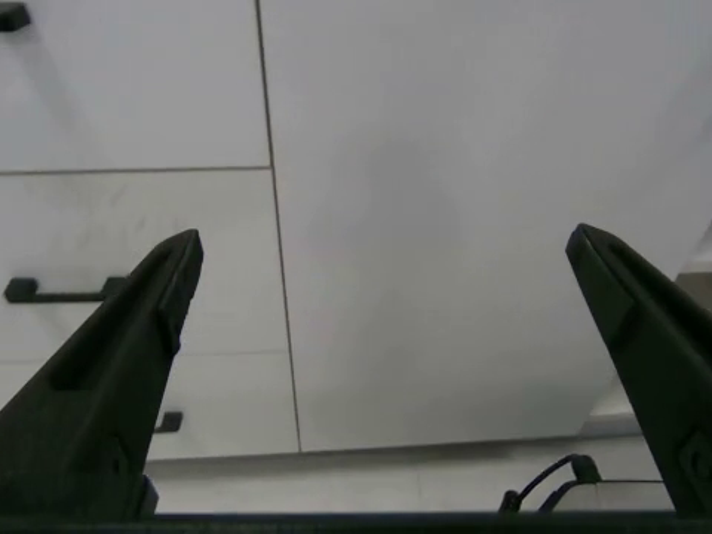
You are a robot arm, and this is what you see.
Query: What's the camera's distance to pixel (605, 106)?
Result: ~35.8 cm
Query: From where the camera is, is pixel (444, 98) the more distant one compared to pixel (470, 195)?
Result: No
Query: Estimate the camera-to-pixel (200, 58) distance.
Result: ~31.6 cm
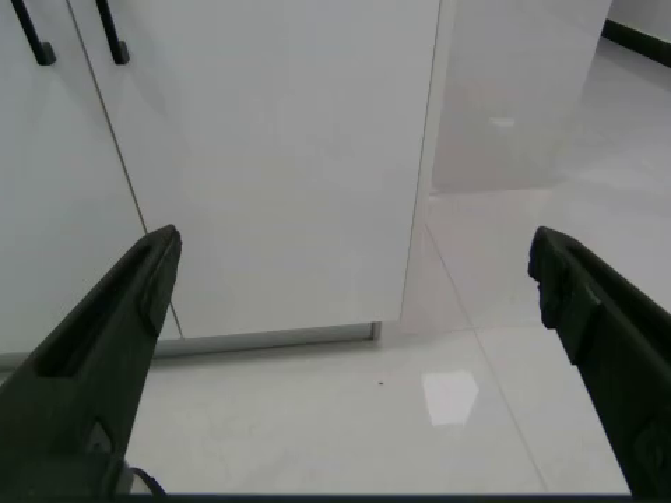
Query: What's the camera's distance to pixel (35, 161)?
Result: ~55.3 cm
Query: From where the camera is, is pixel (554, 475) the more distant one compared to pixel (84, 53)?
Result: Yes
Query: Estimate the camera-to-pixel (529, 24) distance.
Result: ~106.8 cm
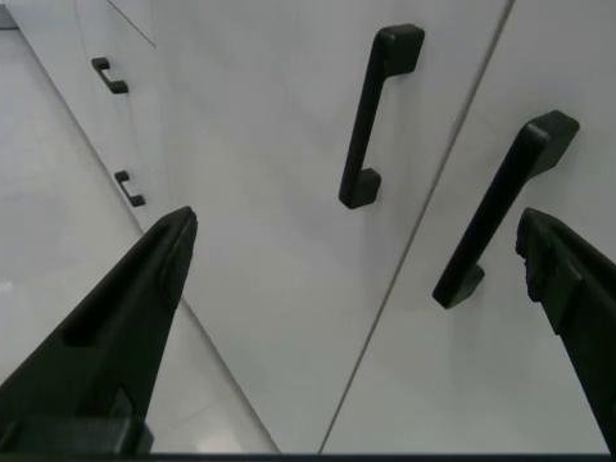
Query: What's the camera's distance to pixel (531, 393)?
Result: ~18.5 cm
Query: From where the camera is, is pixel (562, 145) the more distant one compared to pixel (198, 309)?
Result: No
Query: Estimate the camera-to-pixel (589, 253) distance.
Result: ~9.2 cm
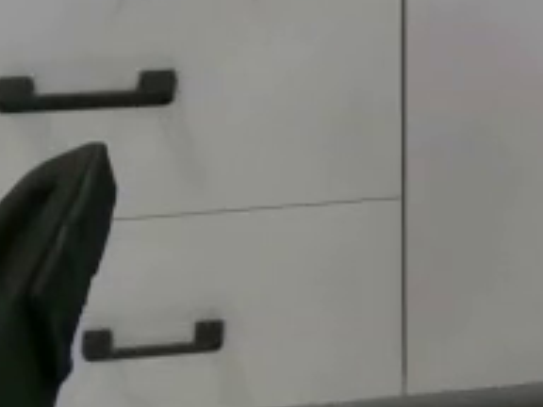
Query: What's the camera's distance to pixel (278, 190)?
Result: ~61.3 cm
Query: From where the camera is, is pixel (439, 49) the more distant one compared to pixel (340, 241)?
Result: No
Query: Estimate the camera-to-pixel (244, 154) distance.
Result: ~59.5 cm
